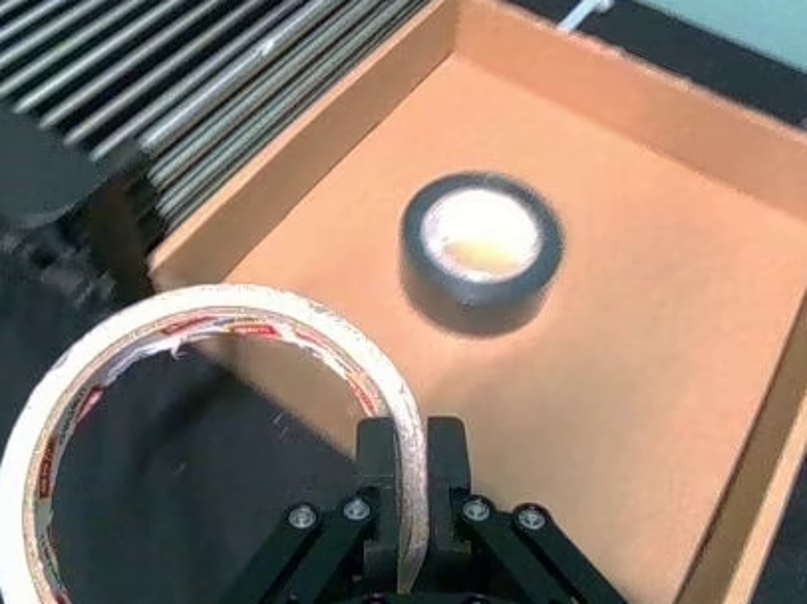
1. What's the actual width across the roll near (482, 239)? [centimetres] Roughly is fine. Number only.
6
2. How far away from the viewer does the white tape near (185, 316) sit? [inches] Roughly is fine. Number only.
7
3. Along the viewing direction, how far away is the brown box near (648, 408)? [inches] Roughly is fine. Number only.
11
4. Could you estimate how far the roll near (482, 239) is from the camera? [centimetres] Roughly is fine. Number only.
29
